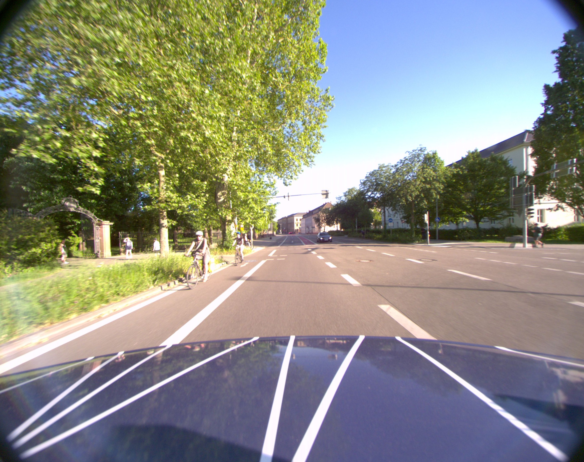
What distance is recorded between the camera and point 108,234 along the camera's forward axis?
18157 millimetres

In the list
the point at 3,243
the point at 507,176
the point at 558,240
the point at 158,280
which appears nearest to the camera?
the point at 158,280

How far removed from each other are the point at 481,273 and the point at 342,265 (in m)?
5.09

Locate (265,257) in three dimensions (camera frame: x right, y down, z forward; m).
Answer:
(-2.03, 1.73, 15.01)

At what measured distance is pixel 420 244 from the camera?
22.5 m

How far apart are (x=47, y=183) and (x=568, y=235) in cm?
5102

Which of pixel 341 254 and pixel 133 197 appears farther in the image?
pixel 133 197

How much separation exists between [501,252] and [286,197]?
1755 centimetres

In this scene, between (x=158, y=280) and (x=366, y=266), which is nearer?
(x=158, y=280)

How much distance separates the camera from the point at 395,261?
34.6 feet

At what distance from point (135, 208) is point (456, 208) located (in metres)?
45.0

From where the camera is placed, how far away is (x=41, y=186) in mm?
21099

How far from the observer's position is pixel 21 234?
11109 mm

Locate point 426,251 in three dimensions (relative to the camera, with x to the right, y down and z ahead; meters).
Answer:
(9.93, 1.34, 15.26)

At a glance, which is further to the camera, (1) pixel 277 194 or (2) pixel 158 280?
(1) pixel 277 194

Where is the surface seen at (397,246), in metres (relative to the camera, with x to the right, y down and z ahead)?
(10.77, 1.31, 21.18)

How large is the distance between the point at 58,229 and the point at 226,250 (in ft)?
34.2

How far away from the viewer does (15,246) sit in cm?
1097

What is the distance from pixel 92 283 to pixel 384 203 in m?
26.2

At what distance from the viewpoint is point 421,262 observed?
33.4ft

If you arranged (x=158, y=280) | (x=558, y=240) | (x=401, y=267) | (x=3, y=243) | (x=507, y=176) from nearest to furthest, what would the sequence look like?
(x=158, y=280) → (x=401, y=267) → (x=3, y=243) → (x=558, y=240) → (x=507, y=176)

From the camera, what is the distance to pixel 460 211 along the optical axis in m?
27.5

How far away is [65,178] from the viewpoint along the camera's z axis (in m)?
20.3
